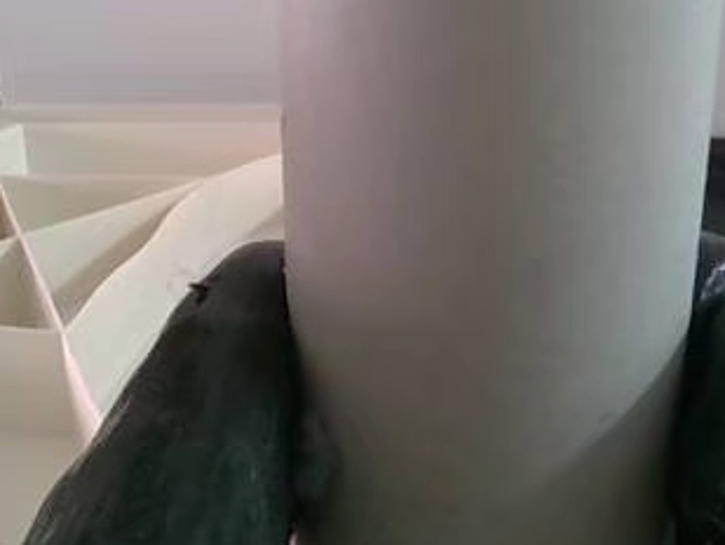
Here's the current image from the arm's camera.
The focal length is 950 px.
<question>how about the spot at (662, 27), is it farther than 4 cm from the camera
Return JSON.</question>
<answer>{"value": true}</answer>
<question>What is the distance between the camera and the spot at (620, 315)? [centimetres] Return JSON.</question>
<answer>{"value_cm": 6.8}</answer>
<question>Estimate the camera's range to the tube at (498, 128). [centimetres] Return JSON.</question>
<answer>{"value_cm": 6.3}</answer>
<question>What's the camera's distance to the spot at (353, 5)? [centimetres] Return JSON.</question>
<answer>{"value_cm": 6.4}</answer>
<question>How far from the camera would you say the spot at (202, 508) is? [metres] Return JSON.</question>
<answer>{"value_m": 0.061}</answer>
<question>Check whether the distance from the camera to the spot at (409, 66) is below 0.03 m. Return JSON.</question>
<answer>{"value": false}</answer>
